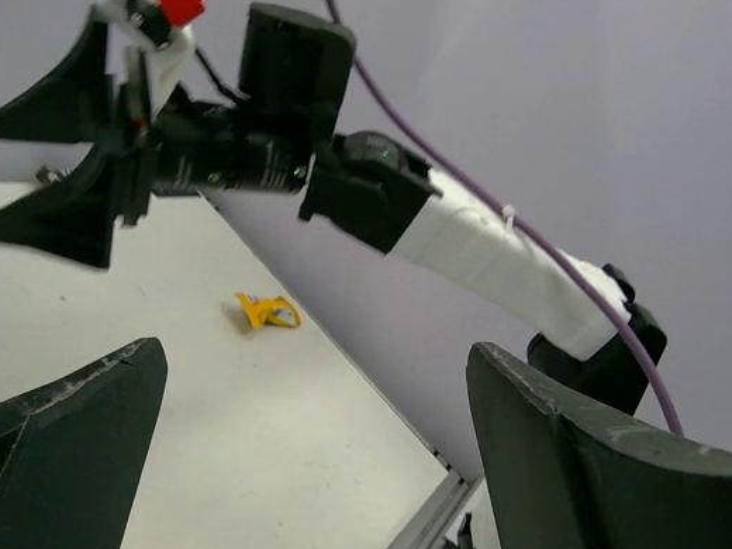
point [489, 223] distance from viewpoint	15.4 inches
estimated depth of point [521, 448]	4.2 inches
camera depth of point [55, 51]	26.2 inches
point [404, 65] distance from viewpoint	34.5 inches
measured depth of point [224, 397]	27.6 inches
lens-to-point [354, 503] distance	27.7 inches
